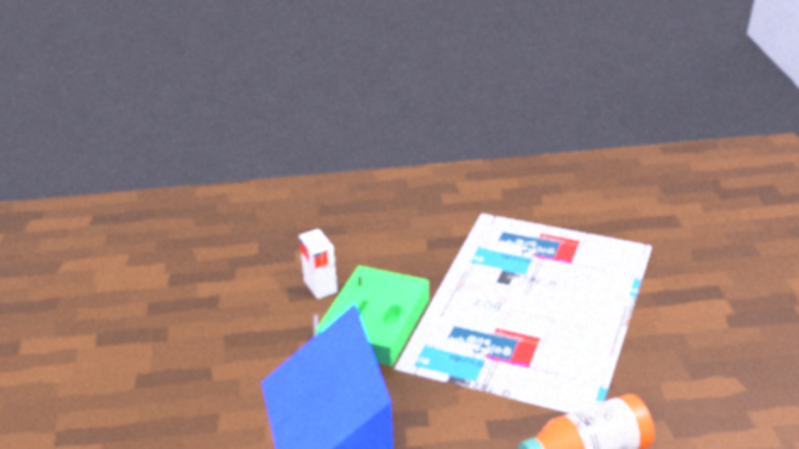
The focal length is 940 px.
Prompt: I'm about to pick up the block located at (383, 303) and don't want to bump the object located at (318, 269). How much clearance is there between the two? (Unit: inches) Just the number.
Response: 0.8

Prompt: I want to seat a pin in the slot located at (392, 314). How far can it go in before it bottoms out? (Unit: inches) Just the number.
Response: 0.6

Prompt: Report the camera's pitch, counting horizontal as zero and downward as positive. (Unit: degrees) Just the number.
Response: 35

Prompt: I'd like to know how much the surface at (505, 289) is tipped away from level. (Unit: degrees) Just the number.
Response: 0

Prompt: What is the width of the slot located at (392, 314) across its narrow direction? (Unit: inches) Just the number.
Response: 0.7

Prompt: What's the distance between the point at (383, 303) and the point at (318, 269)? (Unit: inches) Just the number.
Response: 3.4

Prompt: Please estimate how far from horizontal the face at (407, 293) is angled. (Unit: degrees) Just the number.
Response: 1

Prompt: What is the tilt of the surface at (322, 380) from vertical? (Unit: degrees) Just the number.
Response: 52

